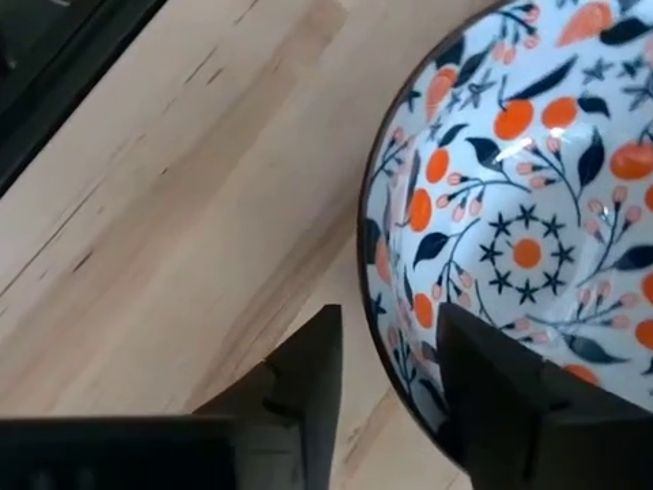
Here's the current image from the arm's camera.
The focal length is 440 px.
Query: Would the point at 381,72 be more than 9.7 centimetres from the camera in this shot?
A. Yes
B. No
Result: A
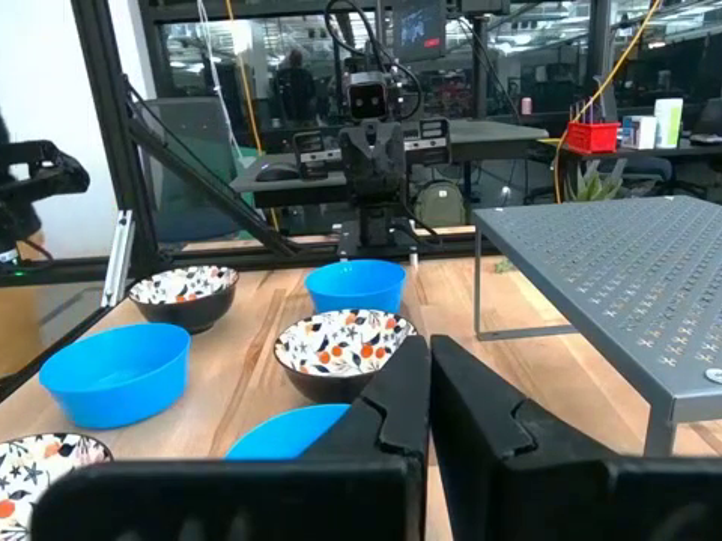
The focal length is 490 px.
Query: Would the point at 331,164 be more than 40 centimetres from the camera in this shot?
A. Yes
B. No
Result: A
